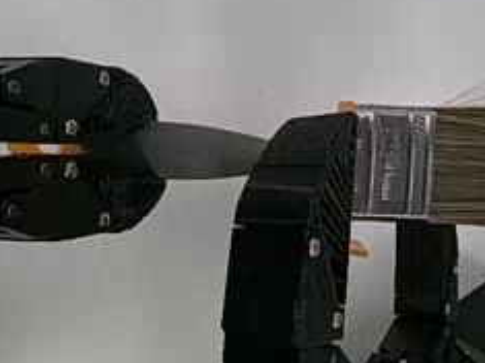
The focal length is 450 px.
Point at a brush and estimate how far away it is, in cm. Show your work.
Pixel: (459, 166)
Edge pixels: (452, 220), (454, 107)
Span in pixels = sqrt((454 - 452)^2 + (220 - 107)^2) = 113 px
Actual span ≈ 4.6 cm
Distance from the camera = focal length * actual span / span in pixels = 450 * 4.6 / 113 = 18.3 cm
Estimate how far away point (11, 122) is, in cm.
12.5
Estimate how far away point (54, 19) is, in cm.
28.6
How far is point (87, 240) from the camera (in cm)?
31.5
